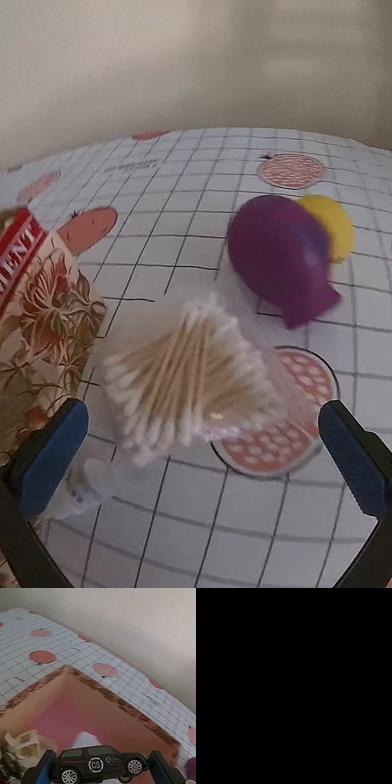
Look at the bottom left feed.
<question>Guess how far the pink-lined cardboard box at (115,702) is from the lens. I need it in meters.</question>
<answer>The pink-lined cardboard box at (115,702) sits about 0.244 m away.</answer>
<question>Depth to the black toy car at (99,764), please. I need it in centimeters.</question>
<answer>It's about 8.8 cm away.</answer>
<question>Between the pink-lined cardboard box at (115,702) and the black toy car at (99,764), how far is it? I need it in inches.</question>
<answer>approx 6.3 in</answer>
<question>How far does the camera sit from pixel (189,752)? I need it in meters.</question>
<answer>It's roughly 0.322 m from the lens.</answer>
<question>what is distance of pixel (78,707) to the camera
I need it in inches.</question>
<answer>Its depth is about 11.3 in.</answer>
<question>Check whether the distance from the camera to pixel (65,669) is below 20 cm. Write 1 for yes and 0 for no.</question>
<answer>0</answer>
